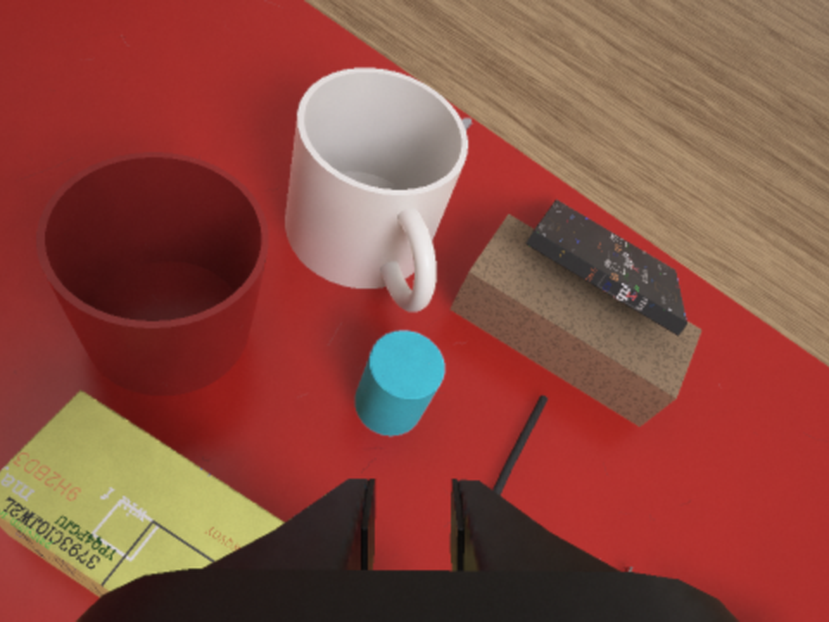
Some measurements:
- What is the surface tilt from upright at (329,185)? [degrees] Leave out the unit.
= 0
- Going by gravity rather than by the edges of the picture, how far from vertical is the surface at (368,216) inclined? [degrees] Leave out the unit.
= 0
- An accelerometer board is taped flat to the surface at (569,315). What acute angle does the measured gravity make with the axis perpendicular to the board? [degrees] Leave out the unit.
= 0
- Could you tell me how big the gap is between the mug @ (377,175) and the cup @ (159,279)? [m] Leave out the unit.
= 0.032
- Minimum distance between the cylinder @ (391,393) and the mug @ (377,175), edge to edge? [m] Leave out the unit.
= 0.016
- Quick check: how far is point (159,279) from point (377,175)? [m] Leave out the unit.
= 0.137
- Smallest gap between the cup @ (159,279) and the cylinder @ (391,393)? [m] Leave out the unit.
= 0.054
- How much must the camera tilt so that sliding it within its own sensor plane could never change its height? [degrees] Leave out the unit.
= 34
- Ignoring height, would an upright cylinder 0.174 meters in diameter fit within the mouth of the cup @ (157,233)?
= Nope
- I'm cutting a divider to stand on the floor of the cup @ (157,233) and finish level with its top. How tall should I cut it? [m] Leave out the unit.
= 0.069
